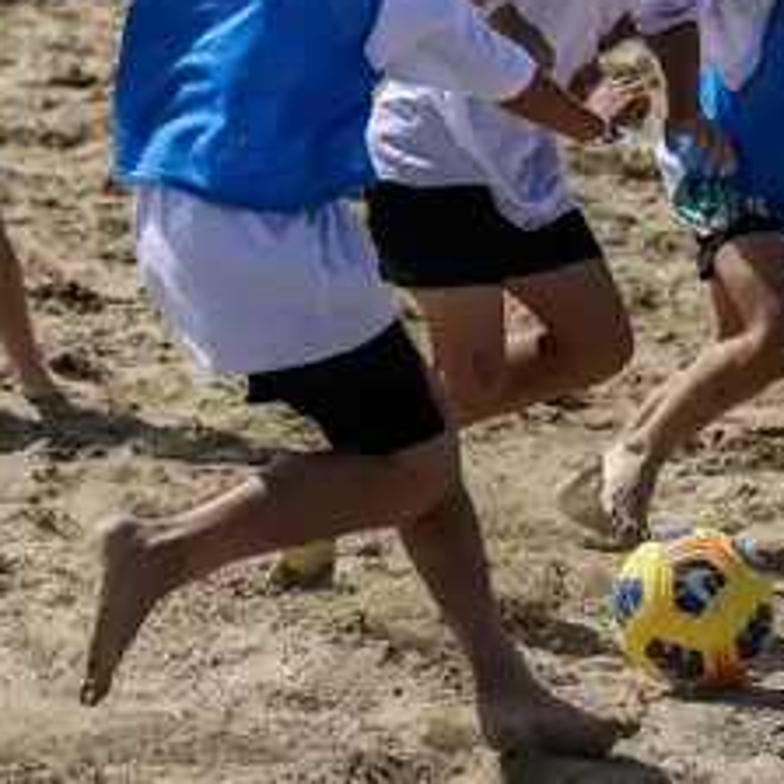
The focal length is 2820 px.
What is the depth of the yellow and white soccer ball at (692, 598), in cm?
425.8
